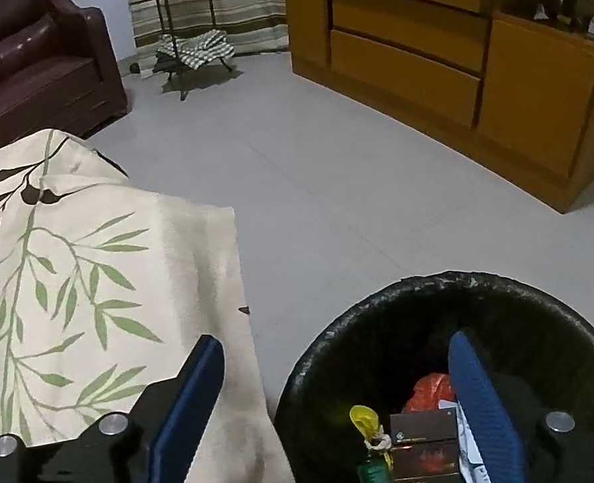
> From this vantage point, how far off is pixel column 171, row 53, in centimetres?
around 173cm
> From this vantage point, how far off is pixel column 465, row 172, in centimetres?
around 119cm
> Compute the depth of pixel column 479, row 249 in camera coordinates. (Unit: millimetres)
around 963mm
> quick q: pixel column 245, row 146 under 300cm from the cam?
yes
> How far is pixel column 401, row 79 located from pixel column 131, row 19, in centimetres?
around 165cm
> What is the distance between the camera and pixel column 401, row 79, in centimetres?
around 128cm
